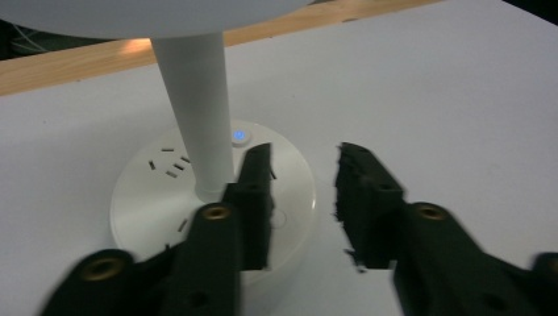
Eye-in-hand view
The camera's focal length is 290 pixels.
the surface at [262, 66] ↔ the surface at [452, 158] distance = 0.20 metres
straight stem (x, y) = [198, 104]
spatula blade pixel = no spatula blade visible
the surface at [415, 61] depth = 0.32 metres
small blue light pixel = [240, 136]
